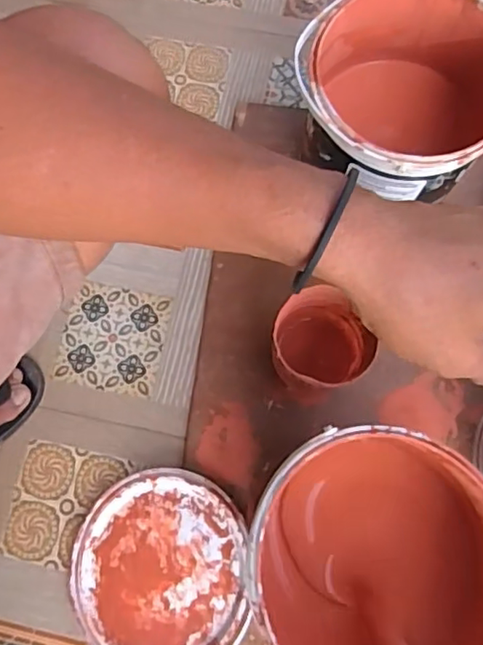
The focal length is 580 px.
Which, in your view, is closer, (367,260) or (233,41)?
(367,260)

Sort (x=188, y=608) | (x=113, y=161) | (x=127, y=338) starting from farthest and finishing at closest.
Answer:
(x=127, y=338), (x=188, y=608), (x=113, y=161)

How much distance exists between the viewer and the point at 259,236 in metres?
0.26

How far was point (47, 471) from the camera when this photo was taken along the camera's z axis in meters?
0.61

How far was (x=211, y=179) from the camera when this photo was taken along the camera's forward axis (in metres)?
0.25

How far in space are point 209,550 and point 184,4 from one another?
64.1cm

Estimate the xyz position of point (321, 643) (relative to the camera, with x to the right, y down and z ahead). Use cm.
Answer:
(6.1, 24.5, 48.3)

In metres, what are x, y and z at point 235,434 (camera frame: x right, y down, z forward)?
(-0.007, 0.111, 0.606)

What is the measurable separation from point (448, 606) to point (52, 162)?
41.7cm

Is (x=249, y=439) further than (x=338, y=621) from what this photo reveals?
Yes

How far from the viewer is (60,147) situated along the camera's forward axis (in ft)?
0.80

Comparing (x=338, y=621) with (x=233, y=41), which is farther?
(x=233, y=41)

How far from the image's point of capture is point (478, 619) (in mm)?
441

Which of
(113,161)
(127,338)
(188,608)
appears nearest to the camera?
(113,161)

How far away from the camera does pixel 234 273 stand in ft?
2.07

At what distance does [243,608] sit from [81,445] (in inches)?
8.65

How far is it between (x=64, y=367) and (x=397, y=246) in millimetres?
466

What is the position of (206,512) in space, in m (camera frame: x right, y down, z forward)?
(-0.034, 0.181, 0.588)

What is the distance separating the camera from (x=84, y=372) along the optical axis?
631 millimetres

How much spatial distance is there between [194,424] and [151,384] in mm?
63

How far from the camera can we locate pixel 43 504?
1.994 ft

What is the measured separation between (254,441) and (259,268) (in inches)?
7.05

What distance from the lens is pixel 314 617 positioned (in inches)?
19.53
